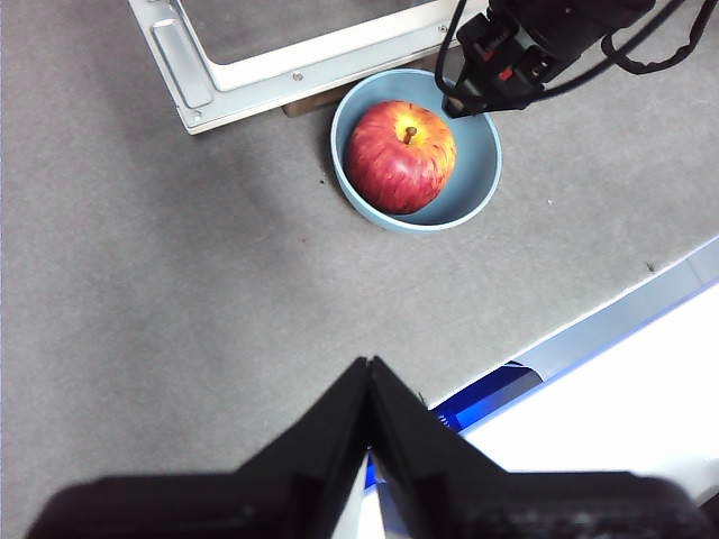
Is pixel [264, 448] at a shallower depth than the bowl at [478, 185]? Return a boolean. True
